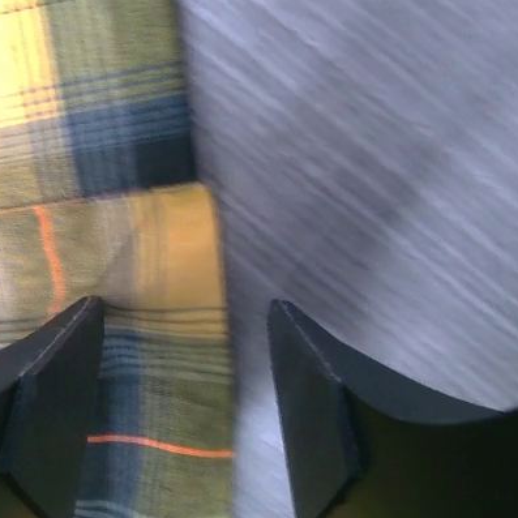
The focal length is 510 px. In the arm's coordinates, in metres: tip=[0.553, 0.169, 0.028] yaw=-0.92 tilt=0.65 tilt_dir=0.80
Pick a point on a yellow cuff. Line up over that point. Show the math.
Yellow cuff: pixel (34, 106)
Spot straight below the gripper: (183, 308)
Error right in the image ≈ -0.041 m
Error up in the image ≈ 0.058 m
Image right, in the arm's axes = (cos(yaw), sin(yaw)) = (cos(-0.92), sin(-0.92)) = (0.606, -0.796)
Image up, in the arm's axes = (-sin(yaw), cos(yaw)) = (0.796, 0.606)
Move = error right × image right + error up × image up = -0.041 × (0.606, -0.796) + 0.058 × (0.796, 0.606) = (0.021, 0.068) m
Target = tip + move = (0.553, 0.169) + (0.021, 0.068) = (0.574, 0.237) m
Length of the move = √(0.021² + 0.068²) = 0.071 m
Lined up already (within 0.02 m)? 0.071 ≥ 0.02, so no
